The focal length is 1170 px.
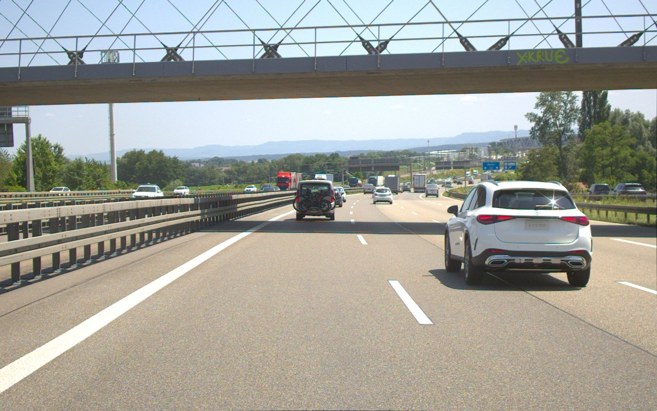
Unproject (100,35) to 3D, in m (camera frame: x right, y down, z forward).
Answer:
(-8.33, -6.07, 43.19)

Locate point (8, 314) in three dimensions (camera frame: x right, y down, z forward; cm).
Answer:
(-370, 130, 1365)

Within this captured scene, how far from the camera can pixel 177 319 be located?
1337 cm

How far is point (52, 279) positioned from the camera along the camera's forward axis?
18551mm

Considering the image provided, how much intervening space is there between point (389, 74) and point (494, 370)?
32251 millimetres

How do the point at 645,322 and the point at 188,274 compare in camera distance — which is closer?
the point at 645,322

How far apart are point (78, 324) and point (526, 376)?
545 cm

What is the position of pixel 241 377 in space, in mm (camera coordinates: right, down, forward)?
(-679, 1397, 9340)

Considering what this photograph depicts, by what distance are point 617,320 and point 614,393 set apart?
5093 millimetres

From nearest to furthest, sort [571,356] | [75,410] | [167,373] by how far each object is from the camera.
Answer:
[75,410], [167,373], [571,356]

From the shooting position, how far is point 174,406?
8.12m

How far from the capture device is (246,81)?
141 feet

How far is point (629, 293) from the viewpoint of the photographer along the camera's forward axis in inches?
674

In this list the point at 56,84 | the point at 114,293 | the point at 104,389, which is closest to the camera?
the point at 104,389

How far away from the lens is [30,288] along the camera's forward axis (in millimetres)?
16954

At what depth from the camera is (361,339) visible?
11734mm

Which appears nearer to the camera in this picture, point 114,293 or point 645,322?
point 645,322

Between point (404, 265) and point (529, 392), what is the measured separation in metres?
13.8

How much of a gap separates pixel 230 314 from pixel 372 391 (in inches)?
211

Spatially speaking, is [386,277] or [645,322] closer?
[645,322]

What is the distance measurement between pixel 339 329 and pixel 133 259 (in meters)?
11.6

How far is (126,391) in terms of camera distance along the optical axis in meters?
8.59

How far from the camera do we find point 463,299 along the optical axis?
52.4 ft
